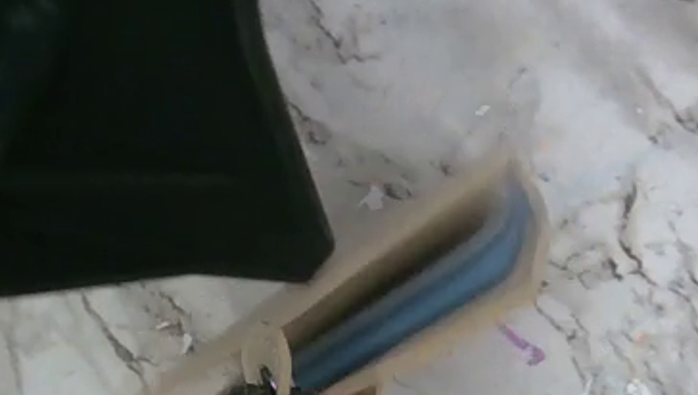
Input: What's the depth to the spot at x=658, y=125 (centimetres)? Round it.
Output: The depth is 26 centimetres.
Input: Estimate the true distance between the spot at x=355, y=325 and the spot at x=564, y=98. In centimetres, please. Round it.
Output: Just about 12 centimetres.
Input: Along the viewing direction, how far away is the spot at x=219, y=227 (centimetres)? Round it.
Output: Close to 15 centimetres.
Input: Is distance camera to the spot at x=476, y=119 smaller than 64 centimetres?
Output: yes
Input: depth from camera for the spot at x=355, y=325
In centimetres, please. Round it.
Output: That's 18 centimetres.
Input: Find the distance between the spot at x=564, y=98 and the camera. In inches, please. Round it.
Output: 10 inches from the camera.
